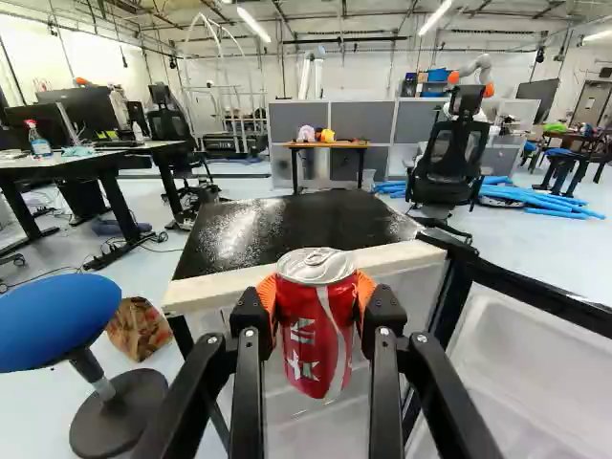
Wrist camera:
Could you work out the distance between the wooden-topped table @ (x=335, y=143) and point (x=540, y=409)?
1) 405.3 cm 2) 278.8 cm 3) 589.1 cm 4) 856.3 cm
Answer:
2
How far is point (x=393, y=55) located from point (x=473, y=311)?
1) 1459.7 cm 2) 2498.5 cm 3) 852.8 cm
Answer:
3
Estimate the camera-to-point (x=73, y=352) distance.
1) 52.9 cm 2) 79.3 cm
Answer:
1
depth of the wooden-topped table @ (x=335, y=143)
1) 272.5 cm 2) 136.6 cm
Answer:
1
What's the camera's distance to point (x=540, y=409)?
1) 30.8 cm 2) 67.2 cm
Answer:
1
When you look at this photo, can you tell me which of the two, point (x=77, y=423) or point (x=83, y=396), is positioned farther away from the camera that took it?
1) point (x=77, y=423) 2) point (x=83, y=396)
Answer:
2
